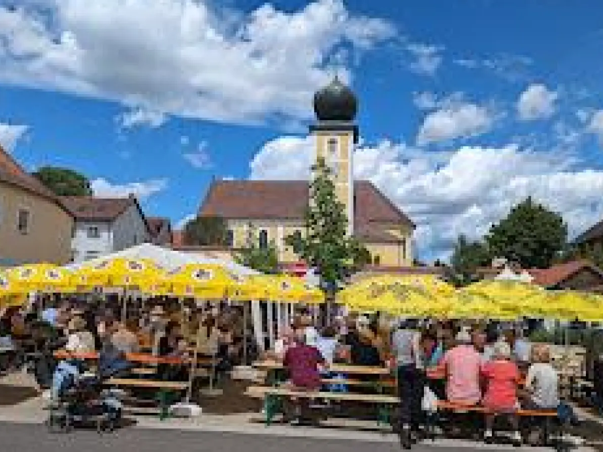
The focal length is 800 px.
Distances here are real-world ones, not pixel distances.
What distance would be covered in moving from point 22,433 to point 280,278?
7.52m

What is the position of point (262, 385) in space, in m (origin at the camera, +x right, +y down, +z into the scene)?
(-0.81, 3.31, 16.52)

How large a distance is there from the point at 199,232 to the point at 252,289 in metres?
62.5

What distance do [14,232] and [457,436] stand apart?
27.6 metres

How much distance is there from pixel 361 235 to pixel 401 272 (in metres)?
22.9

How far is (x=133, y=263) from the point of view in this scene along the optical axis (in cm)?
1487

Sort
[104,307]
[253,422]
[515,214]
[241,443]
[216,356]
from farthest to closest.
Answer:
[515,214], [104,307], [216,356], [253,422], [241,443]

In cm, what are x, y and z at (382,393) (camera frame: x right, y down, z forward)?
(141, 293, 1396)

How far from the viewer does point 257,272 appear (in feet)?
68.0

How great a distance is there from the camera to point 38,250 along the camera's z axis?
127 ft

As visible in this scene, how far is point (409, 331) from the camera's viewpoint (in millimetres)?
12626

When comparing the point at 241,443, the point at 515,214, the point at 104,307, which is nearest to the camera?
the point at 241,443

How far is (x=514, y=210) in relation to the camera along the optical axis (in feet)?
217

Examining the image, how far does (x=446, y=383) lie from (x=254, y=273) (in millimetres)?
7421

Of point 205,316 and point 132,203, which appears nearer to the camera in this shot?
point 205,316

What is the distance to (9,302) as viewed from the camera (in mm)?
19126

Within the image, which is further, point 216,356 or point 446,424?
point 216,356

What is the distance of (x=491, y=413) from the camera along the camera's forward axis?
1255 cm

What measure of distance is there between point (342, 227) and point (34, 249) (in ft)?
49.1

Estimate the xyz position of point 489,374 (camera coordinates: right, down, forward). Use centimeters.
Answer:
(296, 234, 1263)

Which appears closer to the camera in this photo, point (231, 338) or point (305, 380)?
point (305, 380)

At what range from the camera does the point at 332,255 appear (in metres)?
38.7

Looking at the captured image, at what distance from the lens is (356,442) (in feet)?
38.9
